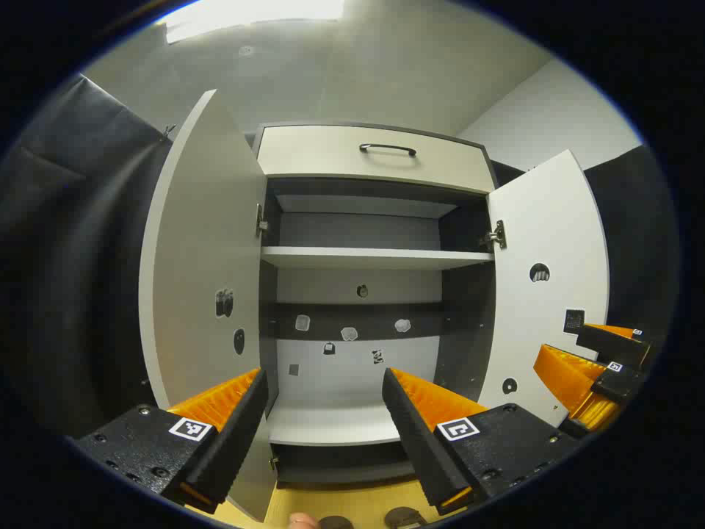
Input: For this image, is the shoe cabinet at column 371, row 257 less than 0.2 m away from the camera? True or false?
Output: false
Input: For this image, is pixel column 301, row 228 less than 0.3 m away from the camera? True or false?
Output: false
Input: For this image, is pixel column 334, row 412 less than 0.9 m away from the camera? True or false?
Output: true
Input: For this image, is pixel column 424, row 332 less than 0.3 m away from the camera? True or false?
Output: false
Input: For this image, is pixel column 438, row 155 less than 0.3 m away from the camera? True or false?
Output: false
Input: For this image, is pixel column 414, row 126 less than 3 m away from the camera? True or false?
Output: true
